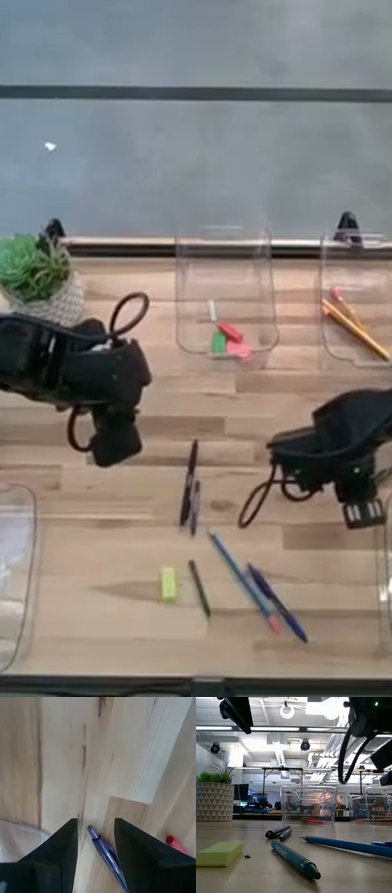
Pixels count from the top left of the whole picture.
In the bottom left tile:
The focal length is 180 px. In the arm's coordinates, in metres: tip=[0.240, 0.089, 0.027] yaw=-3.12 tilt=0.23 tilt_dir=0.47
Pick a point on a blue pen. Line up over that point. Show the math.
Blue pen: pixel (106, 855)
Spot straight below the gripper: (103, 797)
Gap right in the image ≈ 0.006 m
Gap up in the image ≈ -0.055 m
Image right, in the arm's axes = (cos(yaw), sin(yaw)) = (cos(-3.12), sin(-3.12)) = (-1.000, -0.022)
Image up, in the arm's axes = (-sin(yaw), cos(yaw)) = (0.022, -1.000)
Move = gap right × image right + gap up × image up = 0.006 × (-1.000, -0.022) + (-0.055) × (0.022, -1.000) = (-0.007, 0.055) m
New position = tip + move = (0.240, 0.089) + (-0.007, 0.055) = (0.233, 0.144) m
Distance to move = √((-0.007)² + 0.055²) = 0.055 m
Lined up to begin with (within 0.02 m)? 0.055 ≥ 0.02, so no
